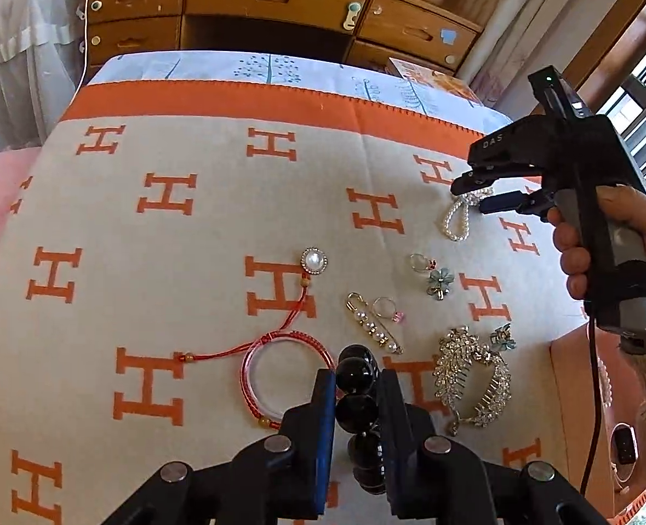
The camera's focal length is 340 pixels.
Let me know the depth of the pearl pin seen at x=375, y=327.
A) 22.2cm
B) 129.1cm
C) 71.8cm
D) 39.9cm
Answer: A
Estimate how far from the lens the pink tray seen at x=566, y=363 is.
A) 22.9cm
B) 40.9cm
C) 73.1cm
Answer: A
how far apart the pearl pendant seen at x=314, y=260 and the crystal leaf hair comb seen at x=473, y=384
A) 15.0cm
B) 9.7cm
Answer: A
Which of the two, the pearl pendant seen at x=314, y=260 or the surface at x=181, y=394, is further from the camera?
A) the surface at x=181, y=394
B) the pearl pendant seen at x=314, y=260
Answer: B
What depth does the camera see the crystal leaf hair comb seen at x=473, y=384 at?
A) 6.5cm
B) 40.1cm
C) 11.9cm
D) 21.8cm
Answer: D
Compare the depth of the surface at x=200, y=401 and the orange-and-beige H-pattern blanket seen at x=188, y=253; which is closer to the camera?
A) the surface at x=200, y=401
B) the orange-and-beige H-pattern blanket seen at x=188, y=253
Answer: A
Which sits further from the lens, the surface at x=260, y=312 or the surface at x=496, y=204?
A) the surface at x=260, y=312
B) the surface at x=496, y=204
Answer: B
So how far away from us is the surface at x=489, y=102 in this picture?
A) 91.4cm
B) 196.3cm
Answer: A
